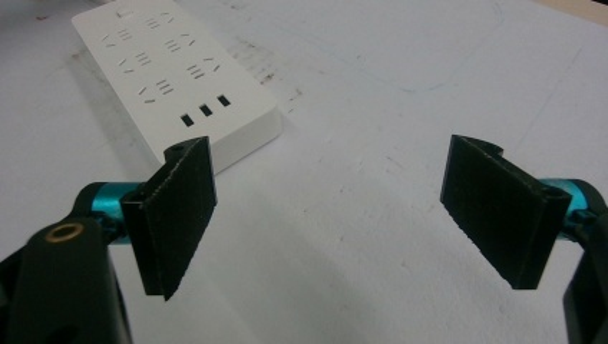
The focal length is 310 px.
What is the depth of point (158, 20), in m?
0.27
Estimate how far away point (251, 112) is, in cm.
20.8
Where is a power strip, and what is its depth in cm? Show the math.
Position in the image: (191, 96)
Opposite edges: (126, 107), (222, 47)
Apparent size = √((222 − 126)² + (107 − 47)²) = 113 px
True size ≈ 8.5 cm
Depth = focal length × true size ÷ apparent size = 310 × 8.5 ÷ 113 = 23.3 cm
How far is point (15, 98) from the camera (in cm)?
26.8
